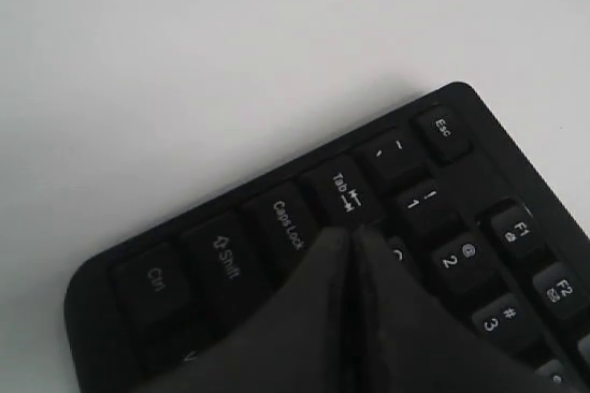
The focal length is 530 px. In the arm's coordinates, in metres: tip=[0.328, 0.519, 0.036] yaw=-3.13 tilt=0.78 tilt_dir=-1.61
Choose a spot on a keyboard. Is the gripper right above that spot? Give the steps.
Keyboard: pixel (433, 174)
Spot straight below the gripper: (337, 315)
Offset right in the image: about 0.027 m
Offset up in the image: about 0.040 m
Image right, in the arm's axes = (cos(yaw), sin(yaw)) = (cos(-3.13), sin(-3.13)) = (-1.000, -0.012)
Image up, in the arm's axes = (-sin(yaw), cos(yaw)) = (0.012, -1.000)
Move = offset right * image right + offset up * image up = 0.027 * (-1.000, -0.012) + 0.040 * (0.012, -1.000) = (-0.027, -0.040) m
New position = tip + move = (0.328, 0.519) + (-0.027, -0.040) = (0.301, 0.479) m
Length of the move = sqrt((-0.027)^2 + (-0.040)^2) = 0.048 m
Lined up (within 0.02 m)? 0.048 >= 0.02, so no
